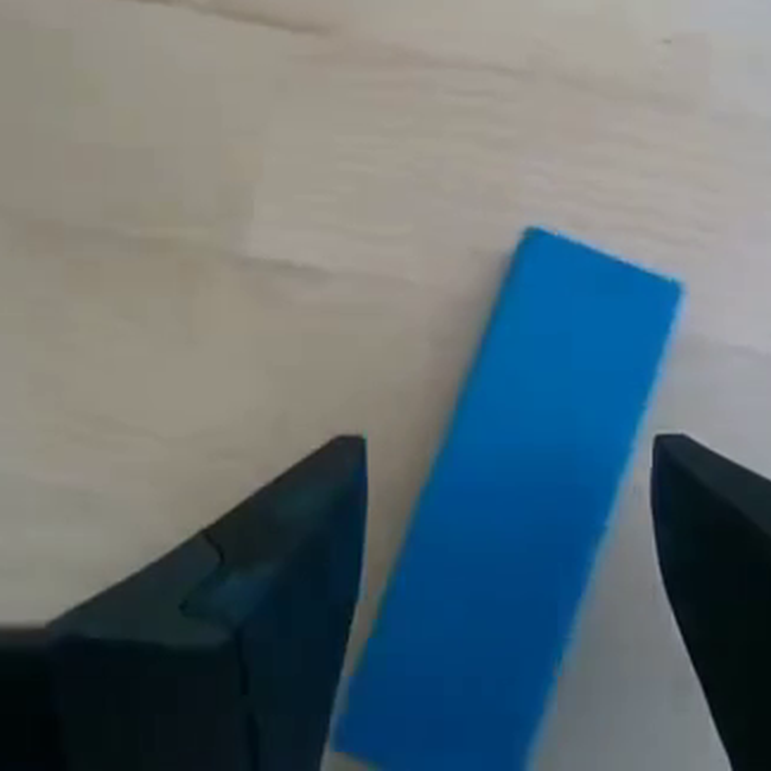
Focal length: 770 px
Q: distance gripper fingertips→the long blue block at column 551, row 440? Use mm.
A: 26 mm in a straight line.
